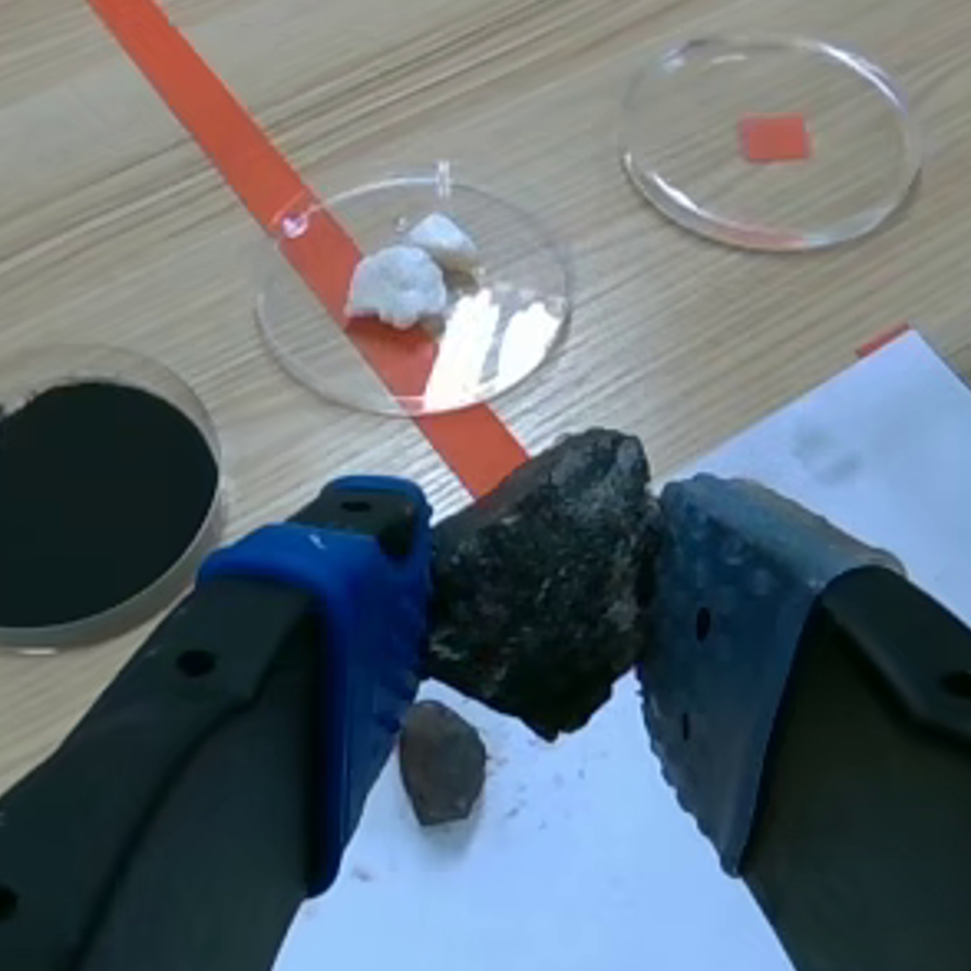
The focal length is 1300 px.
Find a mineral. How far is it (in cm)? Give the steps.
Location: (553, 563)
Endpoints: (434, 571), (651, 589)
Size in pixels = sqrt((651 - 434)**2 + (589 - 571)**2) = 218 px
True size ~ 2.4 cm
Distance = focal length * true size / size in pixels = 1300 * 2.4 / 218 = 14.3 cm
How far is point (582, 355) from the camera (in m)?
0.356
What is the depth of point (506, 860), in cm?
28.3
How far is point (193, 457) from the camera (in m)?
0.337
